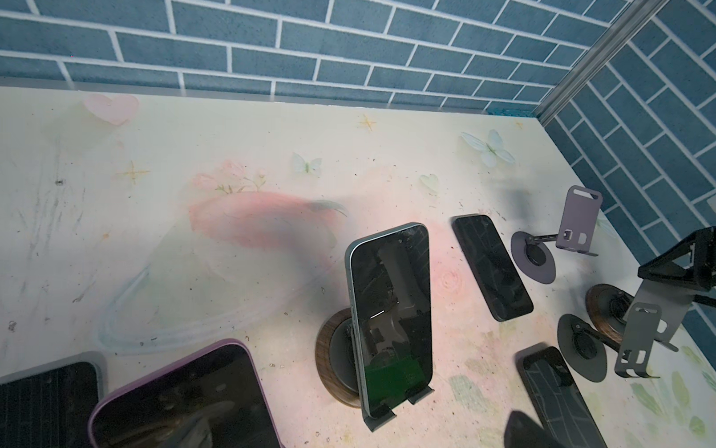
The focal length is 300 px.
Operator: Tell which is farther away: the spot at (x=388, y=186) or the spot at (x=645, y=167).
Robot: The spot at (x=645, y=167).
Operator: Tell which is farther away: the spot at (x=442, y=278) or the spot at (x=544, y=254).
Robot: The spot at (x=544, y=254).
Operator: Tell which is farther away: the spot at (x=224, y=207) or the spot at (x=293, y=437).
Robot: The spot at (x=224, y=207).
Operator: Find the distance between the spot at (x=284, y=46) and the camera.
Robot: 439 mm.
